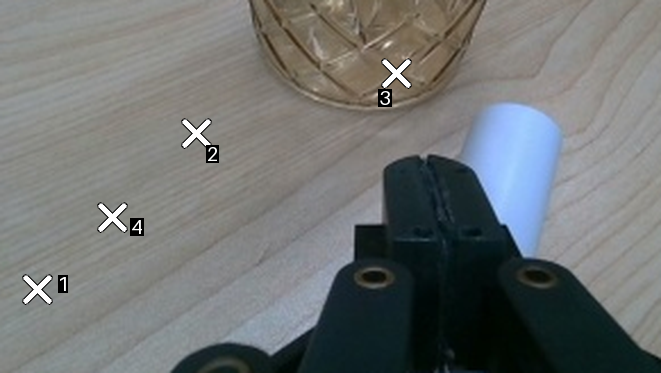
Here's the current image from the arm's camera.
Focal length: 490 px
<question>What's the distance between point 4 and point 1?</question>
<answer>2.4 cm</answer>
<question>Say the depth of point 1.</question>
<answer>12.7 cm</answer>
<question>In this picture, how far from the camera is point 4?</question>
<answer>13.6 cm</answer>
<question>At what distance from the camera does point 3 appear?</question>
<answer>13.7 cm</answer>
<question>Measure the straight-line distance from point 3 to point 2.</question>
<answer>6.1 cm</answer>
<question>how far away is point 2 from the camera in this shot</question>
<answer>14.8 cm</answer>
